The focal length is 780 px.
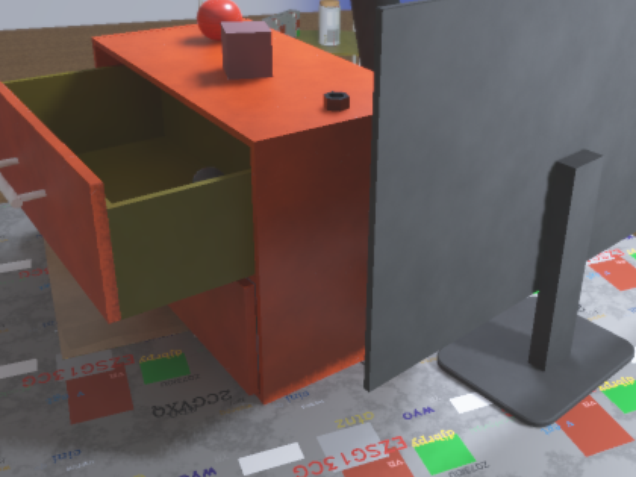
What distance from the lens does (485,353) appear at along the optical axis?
0.964m

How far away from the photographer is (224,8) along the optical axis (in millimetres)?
1032

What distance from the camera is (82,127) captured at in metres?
1.096

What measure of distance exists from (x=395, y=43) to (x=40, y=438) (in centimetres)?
57.5

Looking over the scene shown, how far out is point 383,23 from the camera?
578 millimetres

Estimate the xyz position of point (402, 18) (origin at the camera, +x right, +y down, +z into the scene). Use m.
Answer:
(0.065, -0.170, 0.588)

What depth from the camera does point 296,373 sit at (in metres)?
0.912

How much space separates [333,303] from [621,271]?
0.506 meters

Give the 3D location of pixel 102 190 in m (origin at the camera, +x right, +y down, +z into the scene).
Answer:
(-0.187, -0.043, 0.696)

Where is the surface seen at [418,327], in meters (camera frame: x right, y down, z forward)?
(0.100, 0.088, 0.764)

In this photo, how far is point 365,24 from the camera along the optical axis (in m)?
1.250

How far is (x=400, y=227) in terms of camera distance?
68.6cm

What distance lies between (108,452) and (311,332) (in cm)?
24.4

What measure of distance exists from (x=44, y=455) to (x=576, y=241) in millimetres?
612

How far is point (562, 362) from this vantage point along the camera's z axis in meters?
0.946

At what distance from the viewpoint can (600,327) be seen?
1.007 meters

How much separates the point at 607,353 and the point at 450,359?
201 millimetres
